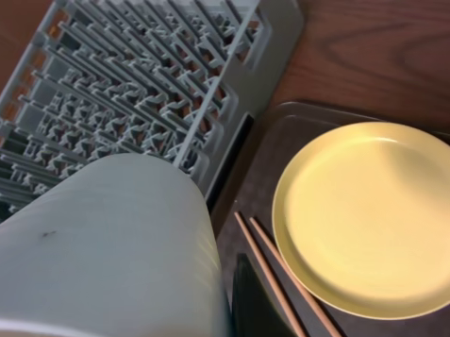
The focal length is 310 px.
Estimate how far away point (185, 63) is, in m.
0.477
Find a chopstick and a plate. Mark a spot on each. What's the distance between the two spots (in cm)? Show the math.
Chopstick: pixel (287, 310), depth ≈ 30.9 cm
Plate: pixel (384, 218), depth ≈ 29.4 cm
Gap across the image ≈ 13.1 cm
Depth gap = 30.9 − 29.4 = 1.5 cm
Total distance = √(gap across the image² + depth gap²) = √(13.1² + 1.5²) = 13.2 cm
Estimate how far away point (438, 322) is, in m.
0.253
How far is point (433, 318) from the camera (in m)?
0.255
